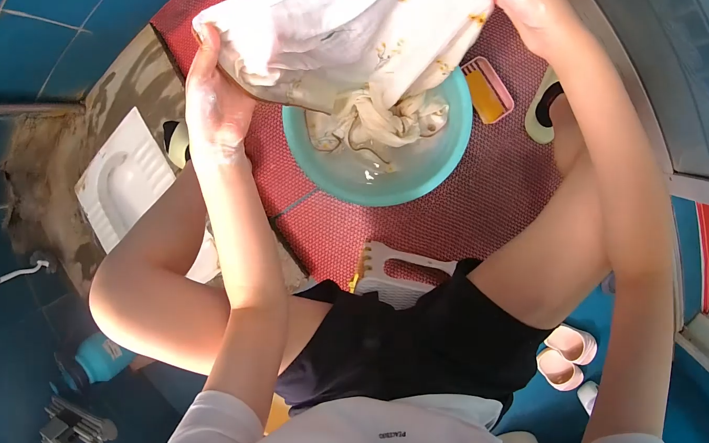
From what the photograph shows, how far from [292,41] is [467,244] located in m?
0.598

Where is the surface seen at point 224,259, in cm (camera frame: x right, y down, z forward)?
(-14.1, 4.3, 33.3)

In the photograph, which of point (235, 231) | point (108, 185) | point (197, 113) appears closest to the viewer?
point (197, 113)

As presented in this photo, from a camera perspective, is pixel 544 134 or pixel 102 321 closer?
pixel 102 321

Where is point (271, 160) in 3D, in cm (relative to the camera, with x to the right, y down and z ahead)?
(-18.7, -13.8, 70.4)

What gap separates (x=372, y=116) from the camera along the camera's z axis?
0.515m

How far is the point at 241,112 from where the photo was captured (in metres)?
0.271

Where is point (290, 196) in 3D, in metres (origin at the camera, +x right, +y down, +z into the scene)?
(-0.146, -0.056, 0.725)

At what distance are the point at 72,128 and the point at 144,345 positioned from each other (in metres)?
0.876

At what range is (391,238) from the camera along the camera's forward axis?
2.369 feet

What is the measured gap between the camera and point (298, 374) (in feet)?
1.279

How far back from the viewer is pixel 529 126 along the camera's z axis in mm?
604

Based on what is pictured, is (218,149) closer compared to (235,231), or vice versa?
(218,149)

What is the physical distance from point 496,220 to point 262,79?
1.959 feet

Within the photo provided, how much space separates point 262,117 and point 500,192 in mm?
565

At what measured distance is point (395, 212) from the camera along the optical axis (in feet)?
2.317

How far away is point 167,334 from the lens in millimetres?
289

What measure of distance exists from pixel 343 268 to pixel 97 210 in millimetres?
759

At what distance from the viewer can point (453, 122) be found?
55.5 cm

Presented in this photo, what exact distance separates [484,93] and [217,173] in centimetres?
55.2

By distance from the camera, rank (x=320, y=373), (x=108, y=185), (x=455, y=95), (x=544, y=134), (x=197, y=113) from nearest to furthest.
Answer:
(x=197, y=113) < (x=320, y=373) < (x=455, y=95) < (x=544, y=134) < (x=108, y=185)

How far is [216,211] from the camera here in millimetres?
308
